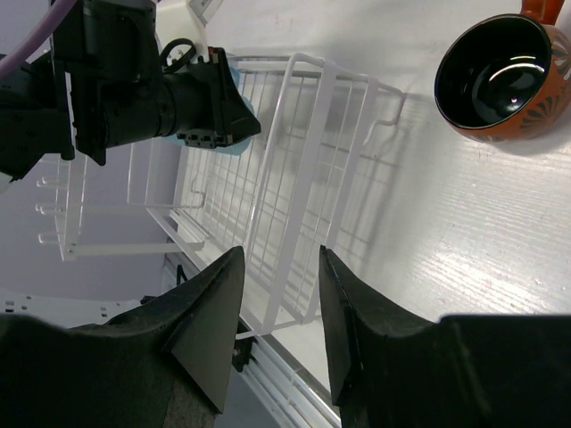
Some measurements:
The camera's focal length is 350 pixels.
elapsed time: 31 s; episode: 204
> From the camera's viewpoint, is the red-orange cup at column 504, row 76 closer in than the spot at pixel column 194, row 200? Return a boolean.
True
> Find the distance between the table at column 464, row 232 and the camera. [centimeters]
29.6 cm.
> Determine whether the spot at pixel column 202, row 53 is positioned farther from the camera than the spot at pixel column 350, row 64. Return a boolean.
False
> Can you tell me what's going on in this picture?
A black robot arm reaches toward a white wire rack on a light surface, with an orange-brown cup nearby and dark gripper fingers in the foreground.
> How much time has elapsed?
31 seconds
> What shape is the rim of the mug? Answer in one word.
Round
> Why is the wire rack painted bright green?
The wire rack is actually white, not green.
